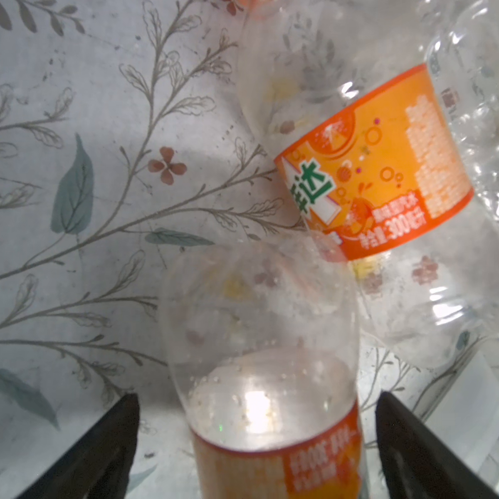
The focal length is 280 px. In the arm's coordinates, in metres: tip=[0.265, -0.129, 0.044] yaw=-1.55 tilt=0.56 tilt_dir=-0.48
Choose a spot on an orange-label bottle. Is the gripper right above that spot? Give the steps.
Orange-label bottle: pixel (373, 174)
Spot straight below the gripper: (254, 411)
Gap right in the picture ≈ 0.029 m
Gap up in the picture ≈ 0.071 m
Picture right, in the arm's axes = (cos(yaw), sin(yaw)) = (cos(-1.55), sin(-1.55)) = (0.021, -1.000)
Picture up, in the arm's axes = (-sin(yaw), cos(yaw)) = (1.000, 0.021)
Move = gap right × picture right + gap up × picture up = 0.029 × (0.021, -1.000) + 0.071 × (1.000, 0.021) = (0.072, -0.028) m
Goal = tip + move = (0.265, -0.129) + (0.072, -0.028) = (0.337, -0.157) m
Length of the move = √(0.072² + (-0.028)²) = 0.077 m
Lined up (within 0.02 m)? 0.077 ≥ 0.02, so no
